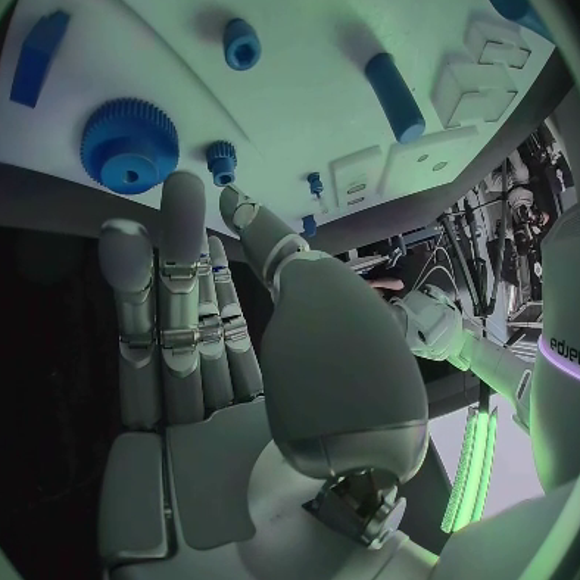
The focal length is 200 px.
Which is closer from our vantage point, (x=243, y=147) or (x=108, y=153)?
(x=108, y=153)

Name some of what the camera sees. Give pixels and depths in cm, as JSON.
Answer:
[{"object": "blue gear", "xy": [130, 149], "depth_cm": 6.9}]

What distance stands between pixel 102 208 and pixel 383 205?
397 millimetres

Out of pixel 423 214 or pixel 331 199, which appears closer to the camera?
pixel 331 199

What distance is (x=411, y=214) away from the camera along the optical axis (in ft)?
1.38

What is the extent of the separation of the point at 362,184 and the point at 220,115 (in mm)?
178

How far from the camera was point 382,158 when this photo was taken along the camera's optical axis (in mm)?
174

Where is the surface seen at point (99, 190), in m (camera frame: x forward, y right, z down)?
(0.103, -0.151, -0.065)

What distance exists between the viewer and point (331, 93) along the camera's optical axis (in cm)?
9.6

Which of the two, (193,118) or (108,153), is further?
(193,118)

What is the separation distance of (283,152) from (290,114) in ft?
0.12

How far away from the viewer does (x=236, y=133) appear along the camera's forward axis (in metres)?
0.11

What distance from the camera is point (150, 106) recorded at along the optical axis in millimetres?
68

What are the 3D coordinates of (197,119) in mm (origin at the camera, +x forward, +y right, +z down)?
(91, -52, -80)

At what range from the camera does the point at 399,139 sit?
2.93 inches

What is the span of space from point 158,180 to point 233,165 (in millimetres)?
50

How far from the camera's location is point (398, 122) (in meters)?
0.07

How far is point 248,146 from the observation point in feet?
0.42
